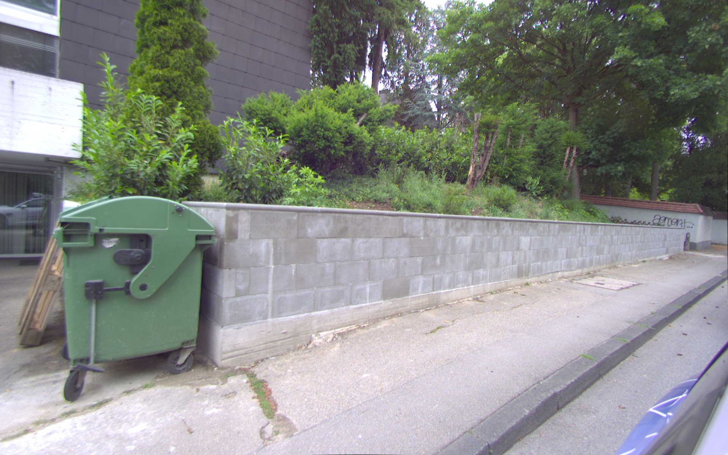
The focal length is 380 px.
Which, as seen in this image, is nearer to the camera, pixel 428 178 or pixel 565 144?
pixel 428 178

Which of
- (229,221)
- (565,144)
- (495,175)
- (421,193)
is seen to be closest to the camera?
(229,221)

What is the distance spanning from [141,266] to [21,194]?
850cm

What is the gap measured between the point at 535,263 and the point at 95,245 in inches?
278

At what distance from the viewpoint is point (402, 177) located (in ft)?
26.7

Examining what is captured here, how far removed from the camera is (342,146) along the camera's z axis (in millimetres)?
6661

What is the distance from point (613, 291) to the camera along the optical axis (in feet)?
22.5

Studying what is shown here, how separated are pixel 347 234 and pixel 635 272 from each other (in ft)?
29.2

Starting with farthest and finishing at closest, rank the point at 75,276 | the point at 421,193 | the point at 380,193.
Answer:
the point at 421,193
the point at 380,193
the point at 75,276

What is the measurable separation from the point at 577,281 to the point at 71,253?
26.9 ft

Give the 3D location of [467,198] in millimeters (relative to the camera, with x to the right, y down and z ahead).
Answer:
(2638, -570, 9166)

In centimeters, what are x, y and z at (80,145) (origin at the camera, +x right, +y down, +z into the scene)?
(-286, -77, 387)

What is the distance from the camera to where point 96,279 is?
269 centimetres

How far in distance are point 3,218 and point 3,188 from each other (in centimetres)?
66

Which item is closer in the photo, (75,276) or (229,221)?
(75,276)

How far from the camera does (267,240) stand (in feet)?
11.7

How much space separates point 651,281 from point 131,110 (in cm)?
1041

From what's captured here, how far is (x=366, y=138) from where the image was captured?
666cm

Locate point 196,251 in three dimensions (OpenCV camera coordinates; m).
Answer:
(-1.53, 0.26, 3.54)

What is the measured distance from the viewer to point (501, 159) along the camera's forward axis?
40.2 feet

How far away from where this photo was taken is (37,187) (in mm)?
8974

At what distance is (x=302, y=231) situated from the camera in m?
3.81

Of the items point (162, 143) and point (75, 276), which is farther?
point (162, 143)
